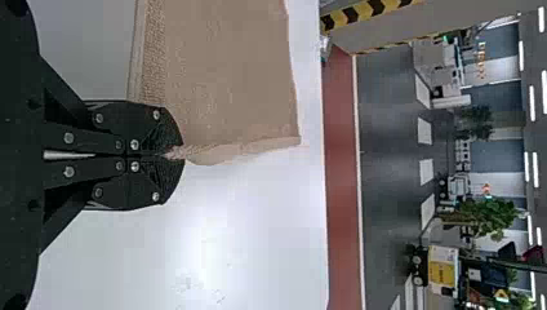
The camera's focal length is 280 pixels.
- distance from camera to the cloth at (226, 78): 0.332 m.
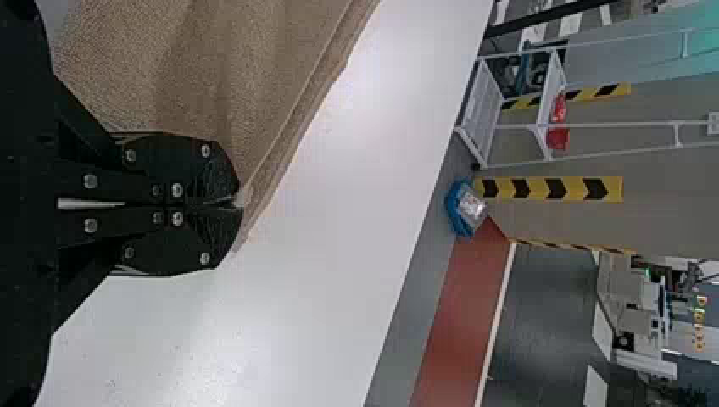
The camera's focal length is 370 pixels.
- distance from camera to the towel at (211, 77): 0.251 m.
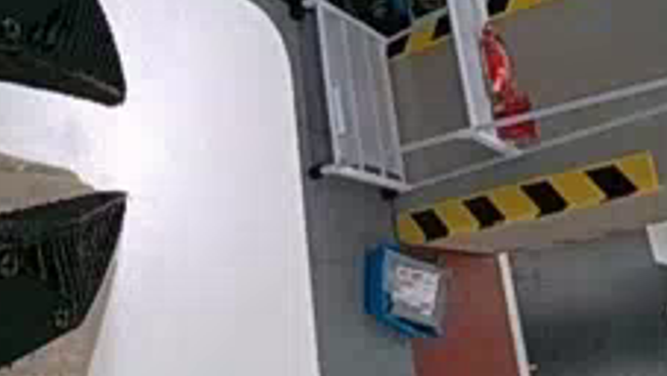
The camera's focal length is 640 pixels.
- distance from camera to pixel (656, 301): 5.340 m.
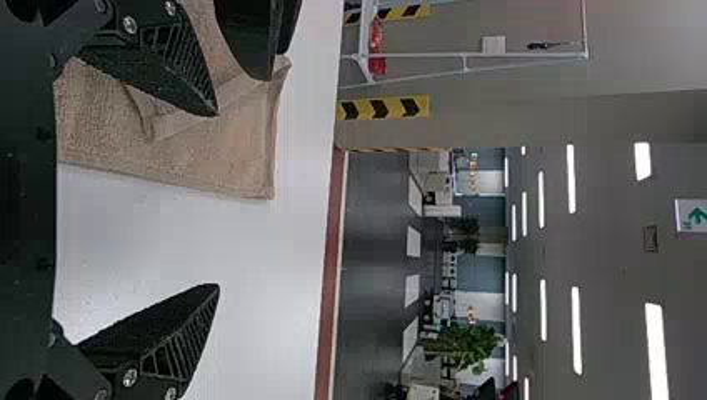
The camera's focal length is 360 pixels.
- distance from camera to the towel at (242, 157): 0.343 m.
